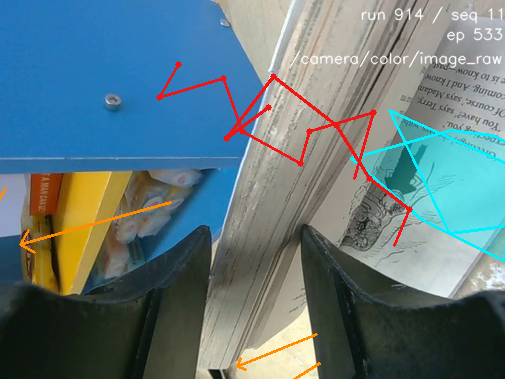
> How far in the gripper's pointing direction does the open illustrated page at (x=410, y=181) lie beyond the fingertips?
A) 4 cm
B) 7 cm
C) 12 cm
A
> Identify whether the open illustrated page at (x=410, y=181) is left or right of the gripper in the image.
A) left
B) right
B
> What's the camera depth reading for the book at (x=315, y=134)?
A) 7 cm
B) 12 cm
B
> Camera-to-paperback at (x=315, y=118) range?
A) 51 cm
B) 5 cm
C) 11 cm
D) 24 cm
C
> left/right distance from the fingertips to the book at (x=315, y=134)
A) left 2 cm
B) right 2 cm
B
